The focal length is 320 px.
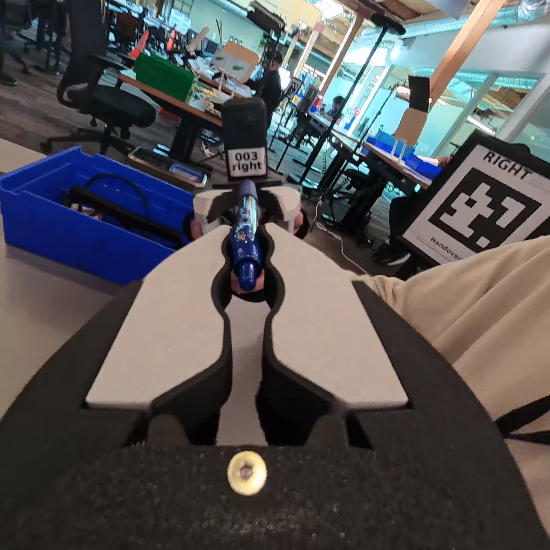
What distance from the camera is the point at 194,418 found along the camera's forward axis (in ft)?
0.238

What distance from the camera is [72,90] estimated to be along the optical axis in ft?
5.655

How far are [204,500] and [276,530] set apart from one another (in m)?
0.011

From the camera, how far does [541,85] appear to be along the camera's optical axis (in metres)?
3.987

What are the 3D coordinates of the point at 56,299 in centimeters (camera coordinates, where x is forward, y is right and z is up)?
(40.0, -29.1, -3.2)

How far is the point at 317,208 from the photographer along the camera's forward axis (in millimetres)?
3410

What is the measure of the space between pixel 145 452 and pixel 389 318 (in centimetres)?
6.3

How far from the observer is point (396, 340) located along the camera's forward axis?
0.261 ft

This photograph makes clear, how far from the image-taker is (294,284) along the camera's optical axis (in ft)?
0.310

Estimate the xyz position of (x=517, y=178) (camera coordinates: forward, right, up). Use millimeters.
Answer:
(690, 502, 207)

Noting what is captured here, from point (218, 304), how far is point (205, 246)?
0.093 feet

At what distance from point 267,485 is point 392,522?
18 mm

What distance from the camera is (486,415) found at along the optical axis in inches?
2.60

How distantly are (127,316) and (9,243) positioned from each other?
0.494m

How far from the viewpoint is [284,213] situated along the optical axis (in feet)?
0.702

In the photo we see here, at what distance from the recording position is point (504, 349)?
1.366 ft

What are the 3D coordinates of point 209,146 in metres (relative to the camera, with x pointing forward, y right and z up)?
(3.544, -0.773, 1.515)
